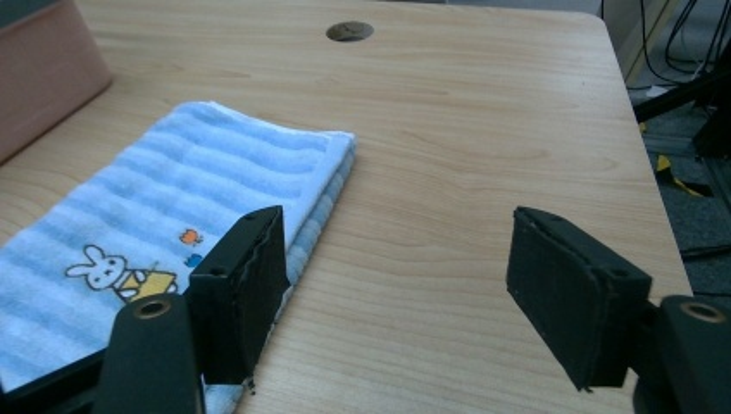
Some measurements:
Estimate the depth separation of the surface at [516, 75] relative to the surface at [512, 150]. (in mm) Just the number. 63
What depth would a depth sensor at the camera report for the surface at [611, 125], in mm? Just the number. 265
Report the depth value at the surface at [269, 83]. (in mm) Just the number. 325
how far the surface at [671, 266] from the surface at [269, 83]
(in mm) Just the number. 307
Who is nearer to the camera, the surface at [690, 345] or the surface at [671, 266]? surface at [690, 345]
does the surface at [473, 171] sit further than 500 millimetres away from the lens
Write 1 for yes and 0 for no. 0
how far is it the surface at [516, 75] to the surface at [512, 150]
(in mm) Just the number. 101
